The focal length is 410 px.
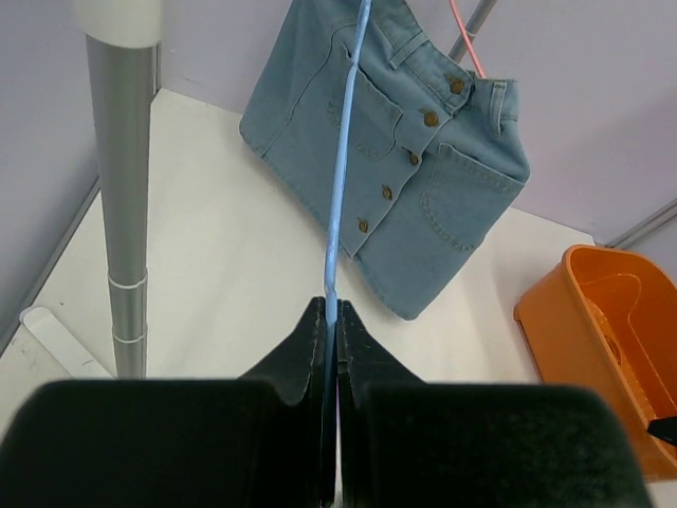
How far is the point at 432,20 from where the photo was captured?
692mm

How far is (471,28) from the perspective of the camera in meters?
0.601

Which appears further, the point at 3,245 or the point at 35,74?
the point at 3,245

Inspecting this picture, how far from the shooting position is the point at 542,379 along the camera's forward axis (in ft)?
2.431

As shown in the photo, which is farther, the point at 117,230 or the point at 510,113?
the point at 510,113

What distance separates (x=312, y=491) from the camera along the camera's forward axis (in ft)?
0.247

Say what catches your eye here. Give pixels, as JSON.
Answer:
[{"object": "hanger", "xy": [344, 159]}]

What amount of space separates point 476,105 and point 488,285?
1.474 ft

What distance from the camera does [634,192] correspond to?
3.184 ft

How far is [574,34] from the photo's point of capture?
0.697 m

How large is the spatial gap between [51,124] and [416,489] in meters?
0.628

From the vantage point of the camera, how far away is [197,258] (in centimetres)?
63.7

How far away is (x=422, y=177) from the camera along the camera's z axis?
55.1 cm

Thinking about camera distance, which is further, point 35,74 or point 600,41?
point 600,41

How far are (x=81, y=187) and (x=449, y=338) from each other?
2.129 feet

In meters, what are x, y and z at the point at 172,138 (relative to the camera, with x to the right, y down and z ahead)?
(-0.309, -0.222, 0.759)

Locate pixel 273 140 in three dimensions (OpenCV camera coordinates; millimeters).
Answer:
(-109, -193, 676)

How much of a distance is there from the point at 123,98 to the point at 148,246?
525 millimetres
